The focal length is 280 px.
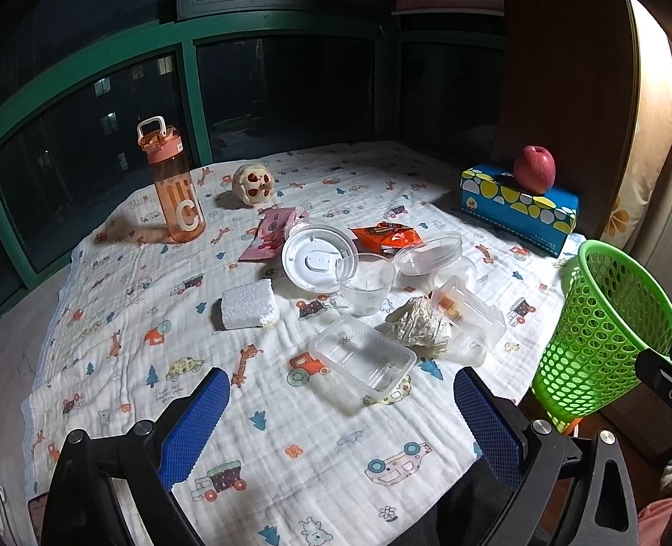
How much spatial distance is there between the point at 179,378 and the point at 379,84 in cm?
97.9

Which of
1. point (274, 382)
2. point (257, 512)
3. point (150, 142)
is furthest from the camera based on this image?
point (150, 142)

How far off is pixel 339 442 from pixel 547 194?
50.7 centimetres

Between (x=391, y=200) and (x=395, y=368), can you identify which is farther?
(x=391, y=200)

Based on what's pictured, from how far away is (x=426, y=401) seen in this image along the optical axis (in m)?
0.22

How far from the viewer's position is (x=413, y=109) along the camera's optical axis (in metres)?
0.80

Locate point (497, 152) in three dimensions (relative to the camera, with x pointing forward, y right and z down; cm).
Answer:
(51.8, 37.0, -28.5)

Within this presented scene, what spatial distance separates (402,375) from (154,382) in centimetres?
26.4

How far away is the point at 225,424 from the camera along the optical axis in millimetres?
212

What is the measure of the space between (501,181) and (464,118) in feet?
1.26

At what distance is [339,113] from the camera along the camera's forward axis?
78.0cm

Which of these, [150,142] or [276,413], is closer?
[276,413]

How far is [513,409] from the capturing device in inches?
2.74

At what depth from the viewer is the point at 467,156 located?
71.0cm

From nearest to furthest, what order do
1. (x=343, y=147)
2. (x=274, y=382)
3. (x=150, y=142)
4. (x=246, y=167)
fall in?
1. (x=274, y=382)
2. (x=150, y=142)
3. (x=246, y=167)
4. (x=343, y=147)

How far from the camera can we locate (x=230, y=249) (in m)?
0.43

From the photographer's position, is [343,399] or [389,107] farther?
[389,107]

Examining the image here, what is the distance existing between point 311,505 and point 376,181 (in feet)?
2.03

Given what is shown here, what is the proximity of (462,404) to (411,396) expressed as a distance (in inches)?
5.65

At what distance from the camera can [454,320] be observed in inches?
11.08

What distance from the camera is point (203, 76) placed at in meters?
0.49

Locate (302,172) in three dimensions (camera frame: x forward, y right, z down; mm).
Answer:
(692, -87, -265)

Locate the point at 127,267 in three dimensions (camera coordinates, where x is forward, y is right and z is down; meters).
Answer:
(0.414, -0.393, -0.017)
